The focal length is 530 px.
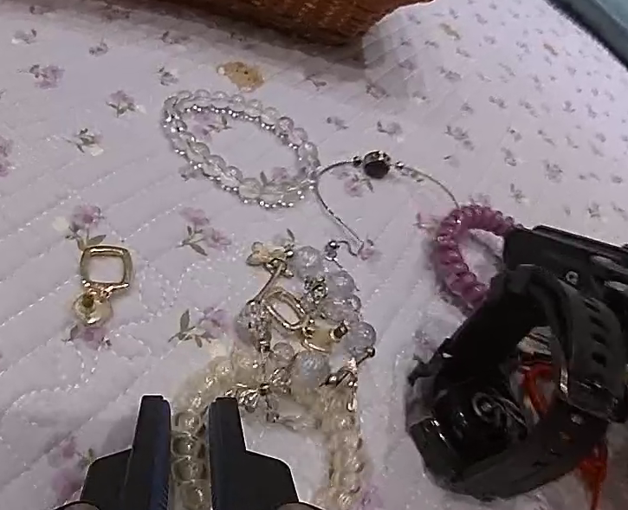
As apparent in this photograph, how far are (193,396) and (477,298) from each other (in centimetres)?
11.8

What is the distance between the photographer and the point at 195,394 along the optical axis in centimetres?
13.0

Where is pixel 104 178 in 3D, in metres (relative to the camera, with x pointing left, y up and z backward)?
(0.066, 0.025, -0.161)

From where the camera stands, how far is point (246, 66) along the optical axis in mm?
244

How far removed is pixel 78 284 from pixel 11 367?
0.031 metres

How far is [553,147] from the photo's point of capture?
329 mm

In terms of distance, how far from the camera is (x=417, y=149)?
0.839 ft

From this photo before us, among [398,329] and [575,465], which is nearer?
[575,465]

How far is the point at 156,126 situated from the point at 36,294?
0.088m

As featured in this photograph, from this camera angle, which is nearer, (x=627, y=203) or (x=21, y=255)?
(x=21, y=255)

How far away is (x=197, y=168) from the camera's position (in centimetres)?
18.5

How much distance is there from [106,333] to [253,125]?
0.381 ft

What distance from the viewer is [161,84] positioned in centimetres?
20.8

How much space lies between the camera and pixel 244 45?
10.06 inches

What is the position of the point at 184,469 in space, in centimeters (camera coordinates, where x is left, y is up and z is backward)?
(2.9, -5.0, -11.6)

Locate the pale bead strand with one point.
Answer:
(192, 444)

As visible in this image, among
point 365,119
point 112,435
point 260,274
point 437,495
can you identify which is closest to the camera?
point 112,435

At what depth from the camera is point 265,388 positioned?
0.140m
